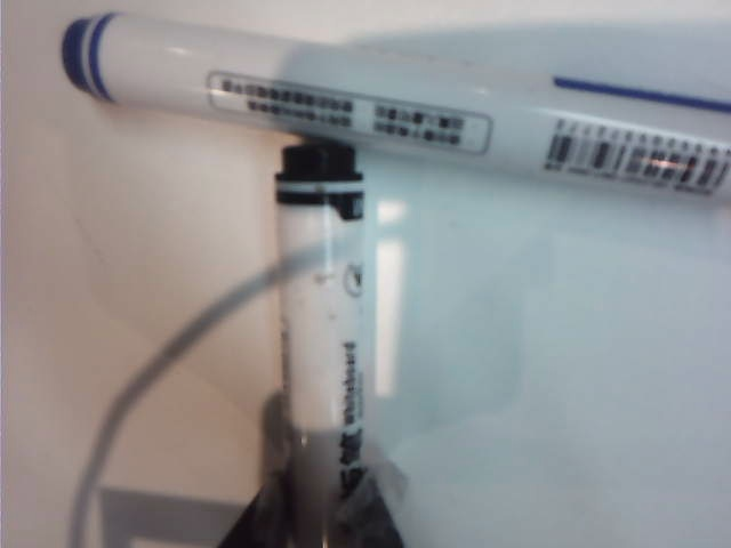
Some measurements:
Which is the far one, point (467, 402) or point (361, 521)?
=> point (467, 402)
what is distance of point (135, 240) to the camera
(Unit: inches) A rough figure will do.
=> 4
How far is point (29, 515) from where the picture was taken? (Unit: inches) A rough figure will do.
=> 5
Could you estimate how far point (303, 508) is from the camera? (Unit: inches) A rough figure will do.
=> 4
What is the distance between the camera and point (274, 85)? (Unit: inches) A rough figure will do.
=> 3
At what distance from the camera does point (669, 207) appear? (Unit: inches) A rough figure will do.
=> 3
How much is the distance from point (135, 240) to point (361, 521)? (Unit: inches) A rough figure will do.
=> 3
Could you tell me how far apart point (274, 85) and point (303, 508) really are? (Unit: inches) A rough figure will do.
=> 3
